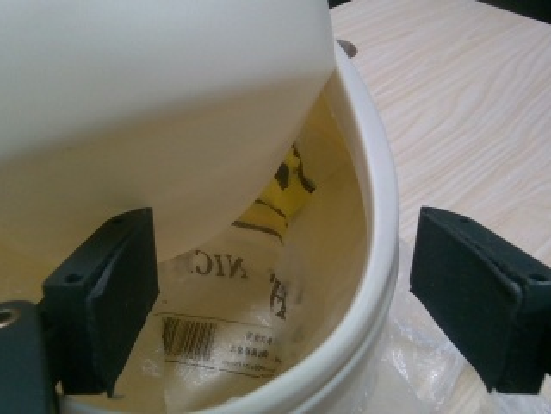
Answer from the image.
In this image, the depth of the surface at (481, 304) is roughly 3.0 inches.
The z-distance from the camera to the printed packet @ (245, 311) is 8.9 inches.
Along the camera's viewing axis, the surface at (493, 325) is 2.9 inches out.
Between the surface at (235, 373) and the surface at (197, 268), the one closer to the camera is the surface at (235, 373).
